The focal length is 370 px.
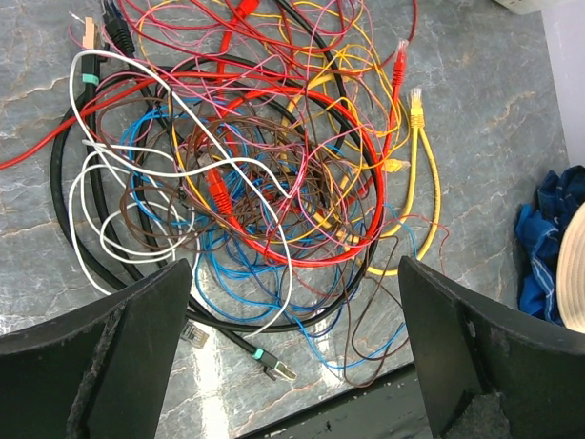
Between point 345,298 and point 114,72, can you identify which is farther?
point 345,298

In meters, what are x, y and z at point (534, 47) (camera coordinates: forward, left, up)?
(0.637, -0.420, 0.300)

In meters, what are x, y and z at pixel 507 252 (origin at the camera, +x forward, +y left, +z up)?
(0.516, -0.302, -0.047)

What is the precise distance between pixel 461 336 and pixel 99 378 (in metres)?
0.085

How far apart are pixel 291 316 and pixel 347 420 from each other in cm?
11.6

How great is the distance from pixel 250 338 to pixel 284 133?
177 mm

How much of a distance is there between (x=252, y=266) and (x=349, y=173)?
136 millimetres

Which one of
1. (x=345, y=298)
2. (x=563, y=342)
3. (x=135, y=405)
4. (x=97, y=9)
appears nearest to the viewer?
(x=563, y=342)

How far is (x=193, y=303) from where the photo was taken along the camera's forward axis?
0.280 metres

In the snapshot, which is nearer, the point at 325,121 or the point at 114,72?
the point at 114,72

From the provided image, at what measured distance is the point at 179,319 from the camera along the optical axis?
0.442 feet

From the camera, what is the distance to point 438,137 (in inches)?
18.40

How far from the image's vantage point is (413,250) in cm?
41.7

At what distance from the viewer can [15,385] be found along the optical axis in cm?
5.8

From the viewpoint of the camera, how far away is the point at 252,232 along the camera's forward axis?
30.9cm

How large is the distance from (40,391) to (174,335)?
0.067m

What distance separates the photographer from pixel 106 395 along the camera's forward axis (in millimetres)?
85

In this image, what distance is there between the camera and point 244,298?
0.306m

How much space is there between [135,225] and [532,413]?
26.1cm

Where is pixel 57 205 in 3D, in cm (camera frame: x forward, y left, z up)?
(24.4, 15.4, 0.9)

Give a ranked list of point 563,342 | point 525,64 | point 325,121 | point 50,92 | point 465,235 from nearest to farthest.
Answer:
point 563,342, point 50,92, point 325,121, point 465,235, point 525,64

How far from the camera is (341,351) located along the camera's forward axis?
1.152ft

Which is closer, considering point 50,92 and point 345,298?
point 50,92
